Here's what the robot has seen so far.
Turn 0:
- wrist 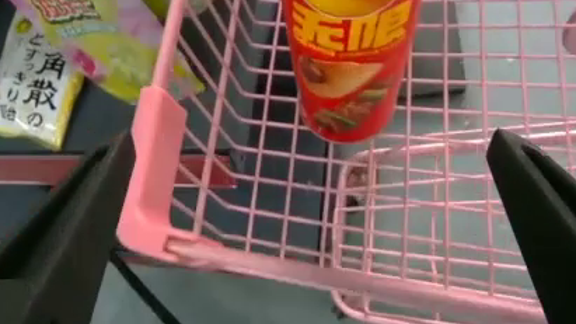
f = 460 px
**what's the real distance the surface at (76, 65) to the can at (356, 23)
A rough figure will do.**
353 millimeters.

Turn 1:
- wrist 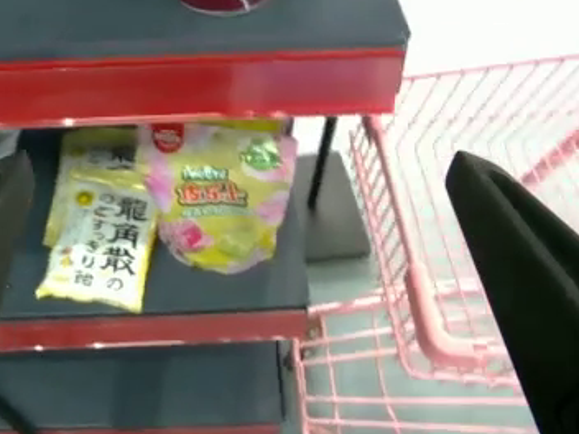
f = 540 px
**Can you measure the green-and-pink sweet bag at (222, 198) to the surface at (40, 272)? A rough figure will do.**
264 millimeters.

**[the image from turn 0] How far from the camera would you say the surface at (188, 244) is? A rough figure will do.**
190 millimeters.

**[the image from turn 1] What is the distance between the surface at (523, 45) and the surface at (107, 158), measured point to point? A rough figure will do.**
1513 millimeters.

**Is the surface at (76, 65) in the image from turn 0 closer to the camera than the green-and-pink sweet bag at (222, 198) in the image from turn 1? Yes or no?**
Yes.

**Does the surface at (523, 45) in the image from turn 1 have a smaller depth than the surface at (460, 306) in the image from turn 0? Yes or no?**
No.

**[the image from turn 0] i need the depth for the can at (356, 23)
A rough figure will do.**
196 millimeters.

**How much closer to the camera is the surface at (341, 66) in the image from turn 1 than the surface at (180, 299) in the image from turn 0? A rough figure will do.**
629 millimeters.

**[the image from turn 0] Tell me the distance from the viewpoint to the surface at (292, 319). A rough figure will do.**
883 millimeters.

